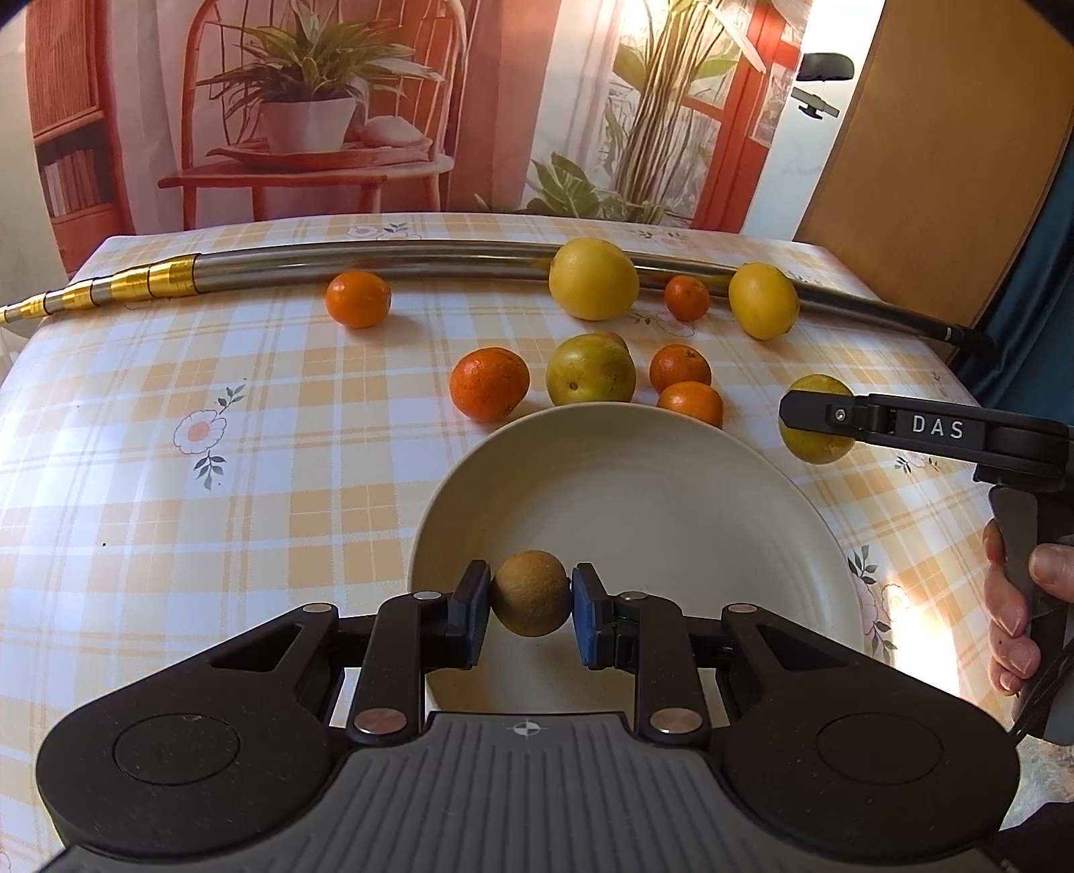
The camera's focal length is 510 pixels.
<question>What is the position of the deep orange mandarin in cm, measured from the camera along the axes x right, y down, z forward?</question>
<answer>(-1.9, -3.4, 23.4)</answer>
